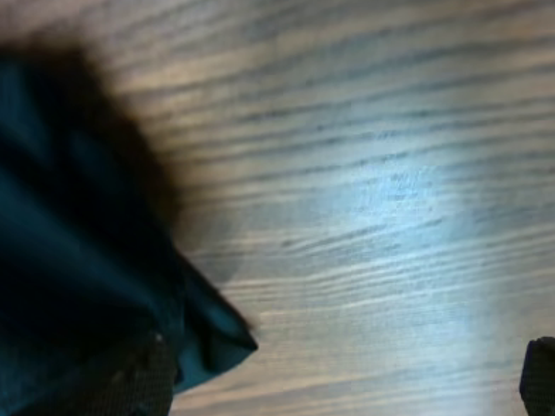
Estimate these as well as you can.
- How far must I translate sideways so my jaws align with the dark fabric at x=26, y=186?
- left: 0.079 metres
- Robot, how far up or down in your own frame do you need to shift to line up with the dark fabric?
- up: 0.026 metres
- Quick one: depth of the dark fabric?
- 0.112 metres
